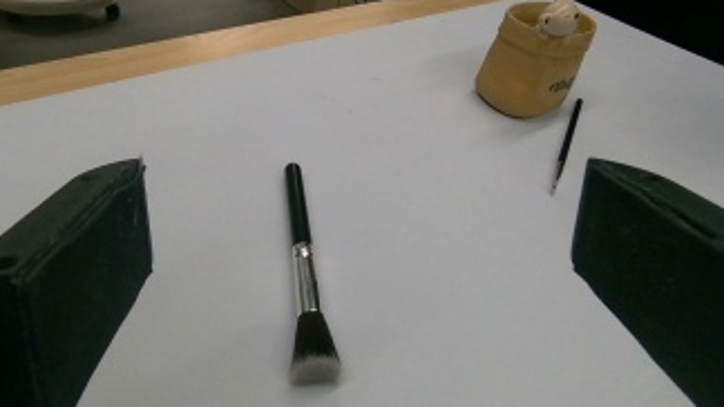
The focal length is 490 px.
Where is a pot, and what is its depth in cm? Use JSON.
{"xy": [537, 61], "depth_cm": 38.5}
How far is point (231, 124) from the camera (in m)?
0.38
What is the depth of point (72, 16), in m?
1.85
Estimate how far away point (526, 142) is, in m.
0.39
